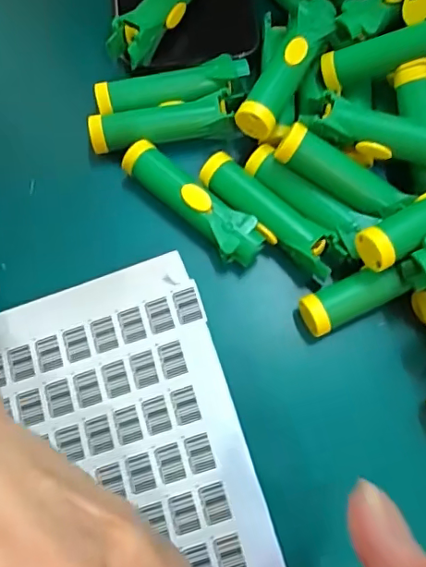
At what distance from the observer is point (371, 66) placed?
10.09 inches

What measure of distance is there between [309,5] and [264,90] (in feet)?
0.177

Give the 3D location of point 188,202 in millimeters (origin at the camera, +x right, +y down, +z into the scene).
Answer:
(-12, -39, 249)

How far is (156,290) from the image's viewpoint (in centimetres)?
23.3

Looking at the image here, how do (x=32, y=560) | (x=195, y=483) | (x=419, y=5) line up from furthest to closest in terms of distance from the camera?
(x=419, y=5), (x=195, y=483), (x=32, y=560)

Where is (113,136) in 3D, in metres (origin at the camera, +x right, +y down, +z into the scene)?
(-0.052, -0.076, 0.268)

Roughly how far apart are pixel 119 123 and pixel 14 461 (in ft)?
0.579

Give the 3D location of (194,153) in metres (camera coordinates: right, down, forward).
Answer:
(-0.010, -0.070, 0.279)

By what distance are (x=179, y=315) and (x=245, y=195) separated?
0.224 ft

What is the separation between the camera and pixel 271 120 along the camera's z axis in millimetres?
248

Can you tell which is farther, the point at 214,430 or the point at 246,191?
the point at 246,191

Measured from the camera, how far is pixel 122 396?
0.228 metres

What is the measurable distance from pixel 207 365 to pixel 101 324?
0.051 meters

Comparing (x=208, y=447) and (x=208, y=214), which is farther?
(x=208, y=214)

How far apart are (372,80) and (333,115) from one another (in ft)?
0.144

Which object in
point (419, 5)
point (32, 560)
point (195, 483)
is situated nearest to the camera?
point (32, 560)

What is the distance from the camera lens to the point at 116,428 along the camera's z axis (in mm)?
227

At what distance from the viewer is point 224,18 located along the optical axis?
317 millimetres

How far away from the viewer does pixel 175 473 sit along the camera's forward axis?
0.719 feet

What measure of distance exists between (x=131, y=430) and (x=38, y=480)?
8.0 centimetres

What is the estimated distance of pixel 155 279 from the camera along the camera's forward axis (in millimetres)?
233

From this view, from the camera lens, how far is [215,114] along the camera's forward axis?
0.266 m
